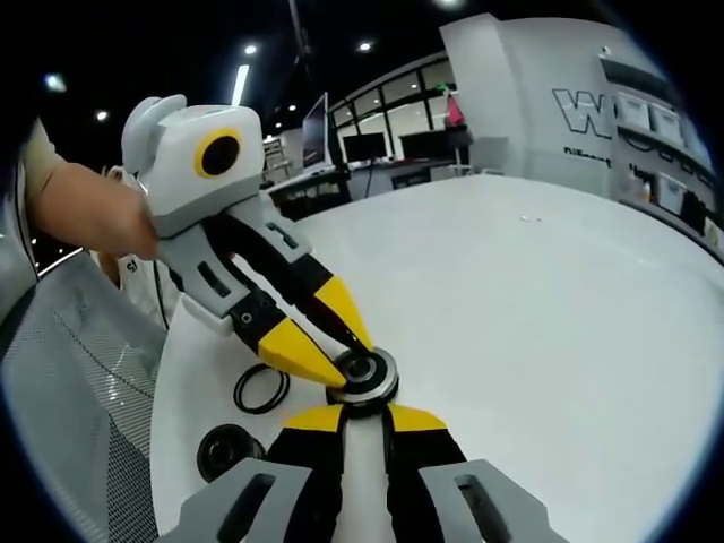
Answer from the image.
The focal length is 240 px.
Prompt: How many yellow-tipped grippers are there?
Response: There are two yellow-tipped grippers.

Prompt: Give the depth of the wheel at pixel (362, 371) relative to the camera. Use inches. Round it. Number only.
Response: 5

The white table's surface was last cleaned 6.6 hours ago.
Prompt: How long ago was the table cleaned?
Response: The table was last cleaned 6.6 hours ago.

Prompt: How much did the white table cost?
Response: The photo doesn't show what the table cost, so I can't tell.

Prompt: Which lies at a shorter distance from the camera: the spot at pixel (311, 218) or the spot at pixel (208, 301)?
Response: spot at pixel (208, 301)

Prompt: What distance separates the spot at pixel (387, 238) from the spot at pixel (462, 413)? Use inches. Round it. Number only.
Response: 11

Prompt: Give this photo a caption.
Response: Two yellow-tipped grippers handling a round part

Prompt: Where along the depth axis is the spot at pixel (380, 210), counting from the camera? Use inches. Round it. Number only.
Response: 20

